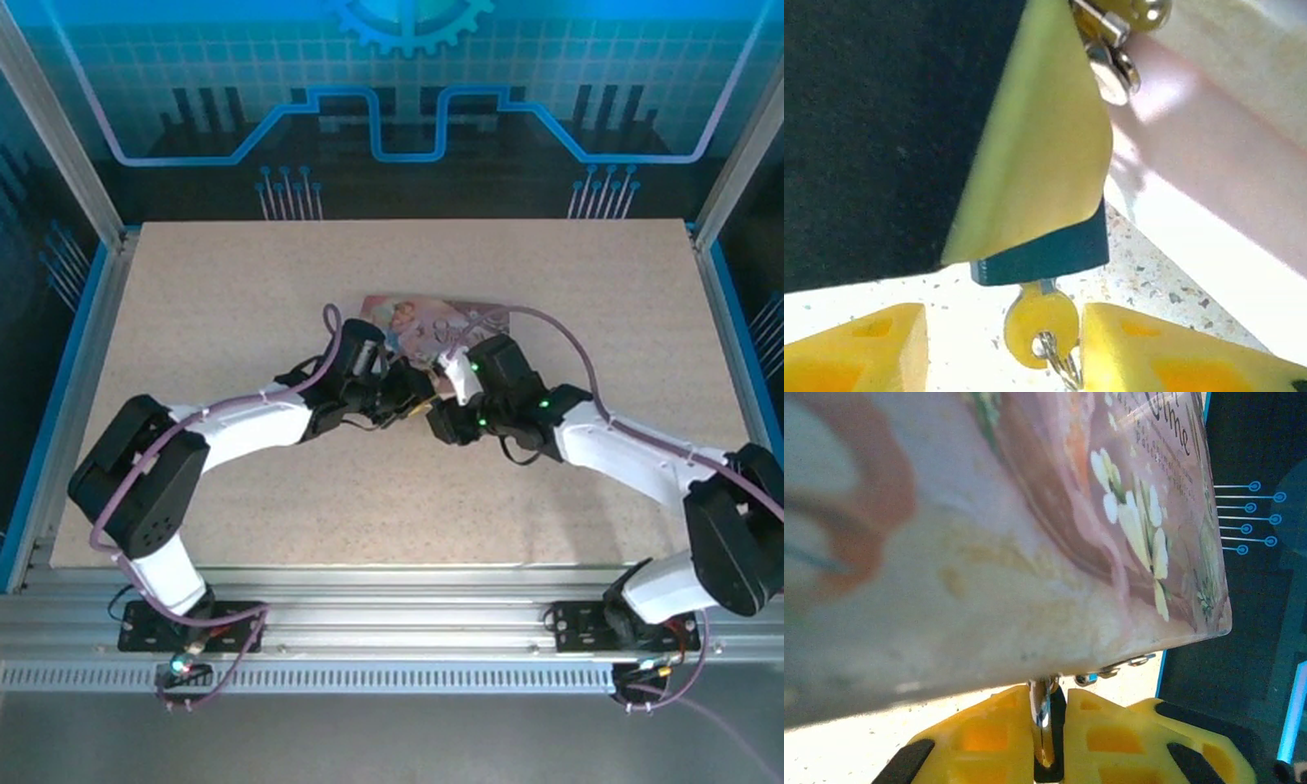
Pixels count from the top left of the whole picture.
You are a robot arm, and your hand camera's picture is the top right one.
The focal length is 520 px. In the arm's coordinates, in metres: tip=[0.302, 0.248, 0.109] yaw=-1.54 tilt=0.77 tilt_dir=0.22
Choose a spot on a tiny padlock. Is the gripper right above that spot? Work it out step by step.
Tiny padlock: pixel (1044, 256)
Going straight down, the gripper lands at: (1008, 326)
Gap right in the image ~ 0.009 m
Gap up in the image ~ 0.012 m
Image right, in the arm's axes = (cos(yaw), sin(yaw)) = (cos(-1.54), sin(-1.54)) = (0.031, -1.000)
Image up, in the arm's axes = (-sin(yaw), cos(yaw)) = (1.000, 0.031)
Move = gap right * image right + gap up * image up = 0.009 * (0.031, -1.000) + 0.012 * (1.000, 0.031) = (0.012, -0.009) m
Goal = tip + move = (0.302, 0.248) + (0.012, -0.009) = (0.314, 0.239) m
Distance to move = sqrt(0.012**2 + (-0.009)**2) = 0.015 m
Lined up (within 0.02 m)? 0.015 < 0.02, so yes
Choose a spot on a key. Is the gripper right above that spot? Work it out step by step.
Key: pixel (1039, 324)
Going straight down, the gripper lands at: (1008, 326)
Gap right in the image ~ 0.006 m
Gap up in the image ~ 0.001 m
Image right, in the arm's axes = (cos(yaw), sin(yaw)) = (cos(-1.54), sin(-1.54)) = (0.031, -1.000)
Image up, in the arm's axes = (-sin(yaw), cos(yaw)) = (1.000, 0.031)
Move = gap right * image right + gap up * image up = 0.006 * (0.031, -1.000) + 0.001 * (1.000, 0.031) = (0.001, -0.006) m
Goal = tip + move = (0.302, 0.248) + (0.001, -0.006) = (0.303, 0.242) m
Distance to move = sqrt(0.001**2 + (-0.006)**2) = 0.006 m
Lined up (within 0.02 m)? 0.006 < 0.02, so yes
